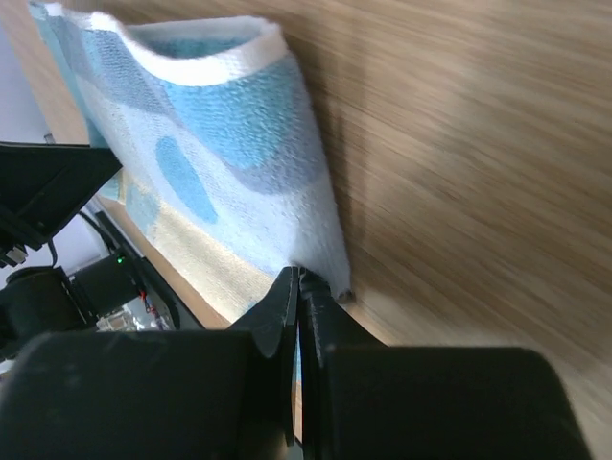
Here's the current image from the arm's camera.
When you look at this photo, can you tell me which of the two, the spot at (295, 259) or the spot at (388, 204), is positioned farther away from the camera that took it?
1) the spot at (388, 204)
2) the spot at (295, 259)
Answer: 2)
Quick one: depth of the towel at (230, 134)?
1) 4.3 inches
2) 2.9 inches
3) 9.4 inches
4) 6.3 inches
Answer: 1)
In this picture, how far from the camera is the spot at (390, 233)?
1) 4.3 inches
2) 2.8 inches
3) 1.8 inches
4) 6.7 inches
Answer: 1)
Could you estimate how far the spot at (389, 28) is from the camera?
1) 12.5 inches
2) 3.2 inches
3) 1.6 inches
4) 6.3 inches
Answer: 2)
